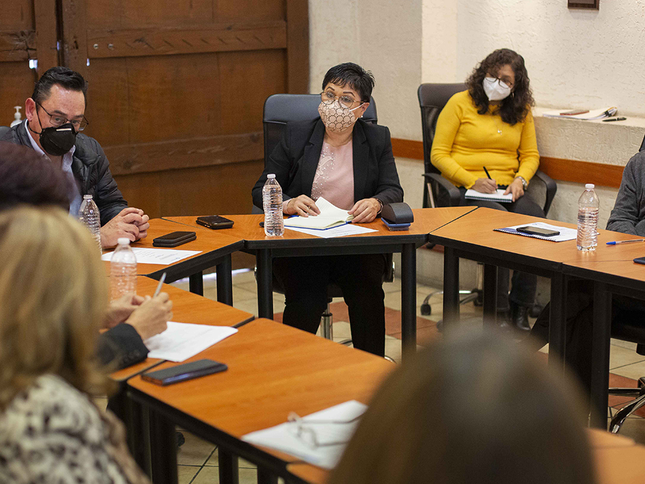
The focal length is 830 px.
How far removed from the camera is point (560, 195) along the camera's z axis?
439 centimetres

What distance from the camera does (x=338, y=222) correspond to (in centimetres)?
313

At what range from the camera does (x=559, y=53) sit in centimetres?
462

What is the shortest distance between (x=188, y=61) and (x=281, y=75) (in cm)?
64

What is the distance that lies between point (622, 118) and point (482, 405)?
12.8 feet

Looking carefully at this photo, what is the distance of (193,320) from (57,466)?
101 centimetres

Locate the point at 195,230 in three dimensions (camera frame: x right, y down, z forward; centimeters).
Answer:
(-48, -4, 313)

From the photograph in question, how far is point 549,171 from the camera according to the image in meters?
4.41

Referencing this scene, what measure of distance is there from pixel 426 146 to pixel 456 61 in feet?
3.32

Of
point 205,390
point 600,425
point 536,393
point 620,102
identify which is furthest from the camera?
point 620,102

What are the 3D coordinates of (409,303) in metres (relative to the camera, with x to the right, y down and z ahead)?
(0.33, 0.23, 3.13)

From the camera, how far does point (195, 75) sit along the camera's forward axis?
4.83m

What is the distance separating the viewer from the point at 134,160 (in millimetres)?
4652

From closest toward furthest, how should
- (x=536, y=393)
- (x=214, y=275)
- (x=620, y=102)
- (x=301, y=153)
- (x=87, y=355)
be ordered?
(x=536, y=393) < (x=87, y=355) < (x=301, y=153) < (x=620, y=102) < (x=214, y=275)

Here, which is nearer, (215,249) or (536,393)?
(536,393)

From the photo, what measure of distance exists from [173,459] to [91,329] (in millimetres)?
1010

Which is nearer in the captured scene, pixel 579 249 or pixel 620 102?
pixel 579 249

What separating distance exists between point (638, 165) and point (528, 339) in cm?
84

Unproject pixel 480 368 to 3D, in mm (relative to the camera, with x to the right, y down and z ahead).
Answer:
(129, 103, 678)

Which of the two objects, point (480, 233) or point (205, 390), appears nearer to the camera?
point (205, 390)

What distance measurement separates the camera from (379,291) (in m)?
3.26

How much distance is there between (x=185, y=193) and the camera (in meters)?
4.91

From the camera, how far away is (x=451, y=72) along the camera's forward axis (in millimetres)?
5032
